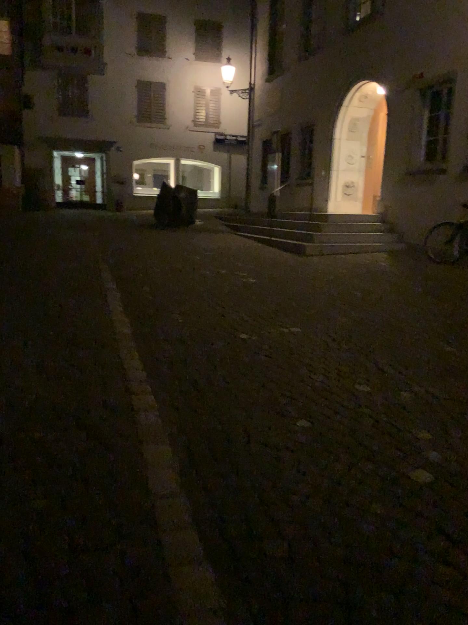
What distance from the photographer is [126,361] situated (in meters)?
3.75

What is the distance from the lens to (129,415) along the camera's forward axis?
2908 mm

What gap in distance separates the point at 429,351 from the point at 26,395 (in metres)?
3.08

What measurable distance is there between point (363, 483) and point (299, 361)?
1.62 metres

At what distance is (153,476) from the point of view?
7.65 feet

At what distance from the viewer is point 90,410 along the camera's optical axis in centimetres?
293

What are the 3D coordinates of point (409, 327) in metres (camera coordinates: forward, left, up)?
(4.91, -1.67, -0.20)

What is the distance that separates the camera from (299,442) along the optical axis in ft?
8.96

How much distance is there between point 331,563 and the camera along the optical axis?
1.85 metres

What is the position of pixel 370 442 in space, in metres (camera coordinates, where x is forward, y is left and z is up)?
(2.75, -0.73, -0.72)

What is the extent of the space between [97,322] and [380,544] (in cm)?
325

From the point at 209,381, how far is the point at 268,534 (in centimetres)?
159

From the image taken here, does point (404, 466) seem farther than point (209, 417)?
No

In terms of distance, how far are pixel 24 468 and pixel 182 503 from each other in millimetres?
745

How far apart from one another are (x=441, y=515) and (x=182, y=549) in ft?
3.52

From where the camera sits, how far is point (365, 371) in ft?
12.4

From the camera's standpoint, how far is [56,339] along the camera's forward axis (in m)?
4.10

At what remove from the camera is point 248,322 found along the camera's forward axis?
15.9 ft

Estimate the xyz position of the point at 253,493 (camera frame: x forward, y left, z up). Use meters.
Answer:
(2.27, -0.09, -0.82)
